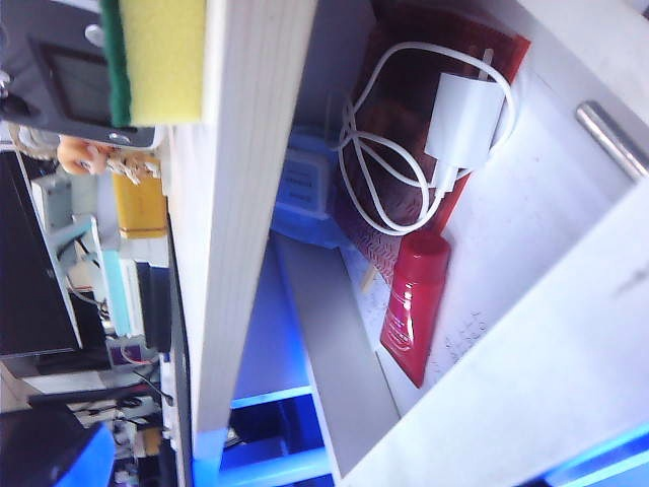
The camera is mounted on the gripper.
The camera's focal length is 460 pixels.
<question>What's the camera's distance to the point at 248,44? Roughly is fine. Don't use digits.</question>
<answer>thirteen centimetres</answer>
